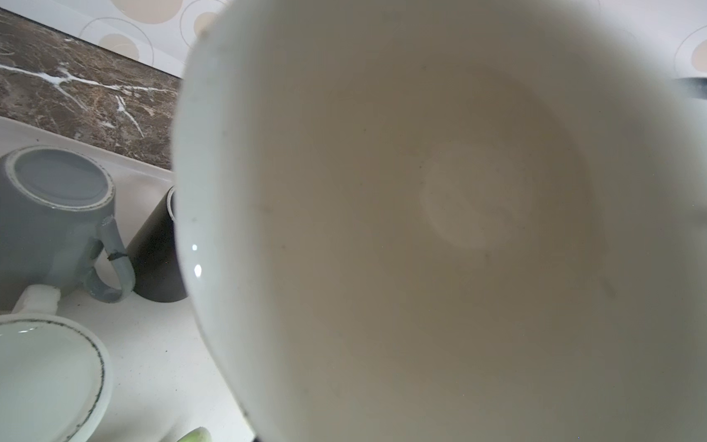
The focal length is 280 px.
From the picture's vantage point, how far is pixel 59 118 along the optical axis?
328 mm

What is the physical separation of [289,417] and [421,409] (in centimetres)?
3.6

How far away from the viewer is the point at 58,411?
15.1 cm

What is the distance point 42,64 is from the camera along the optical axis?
350mm

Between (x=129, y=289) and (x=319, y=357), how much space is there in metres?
0.24

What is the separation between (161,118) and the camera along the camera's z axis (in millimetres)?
451

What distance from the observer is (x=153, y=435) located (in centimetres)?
23.5

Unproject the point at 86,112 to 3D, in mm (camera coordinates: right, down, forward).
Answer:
(-331, -126, 358)

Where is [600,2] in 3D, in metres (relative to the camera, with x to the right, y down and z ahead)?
(0.510, -0.422, 0.555)

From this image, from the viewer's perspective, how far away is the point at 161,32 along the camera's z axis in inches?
19.71

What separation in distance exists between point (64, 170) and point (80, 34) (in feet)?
1.31

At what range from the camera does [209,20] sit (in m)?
0.53

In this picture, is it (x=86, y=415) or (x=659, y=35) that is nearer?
(x=86, y=415)

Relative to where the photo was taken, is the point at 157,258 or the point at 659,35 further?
the point at 659,35

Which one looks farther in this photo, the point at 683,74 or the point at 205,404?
the point at 683,74

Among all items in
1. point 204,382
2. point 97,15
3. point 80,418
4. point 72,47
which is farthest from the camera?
point 97,15

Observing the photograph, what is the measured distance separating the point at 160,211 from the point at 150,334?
0.11 metres

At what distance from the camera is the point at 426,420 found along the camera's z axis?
73 mm

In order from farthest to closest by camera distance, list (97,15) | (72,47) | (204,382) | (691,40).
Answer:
(691,40) > (97,15) > (72,47) > (204,382)

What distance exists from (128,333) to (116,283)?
0.05 meters

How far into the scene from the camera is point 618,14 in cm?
54.7

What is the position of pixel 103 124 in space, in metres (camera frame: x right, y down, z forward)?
(-0.318, -0.115, 0.366)

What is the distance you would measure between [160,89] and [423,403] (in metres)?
0.59
